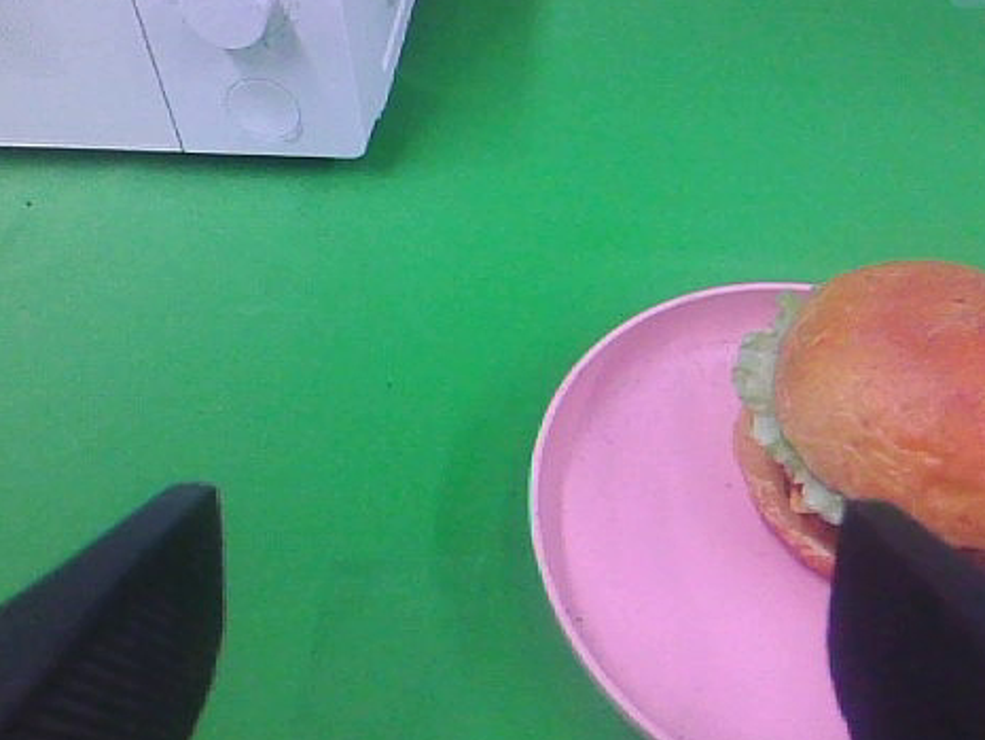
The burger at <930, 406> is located 21 cm from the end effector's fingertips.
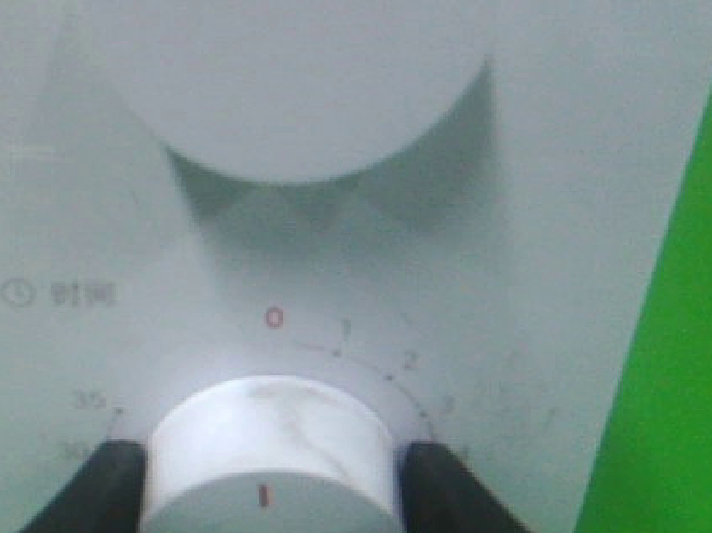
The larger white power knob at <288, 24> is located 7 cm from the end effector's fingertips.
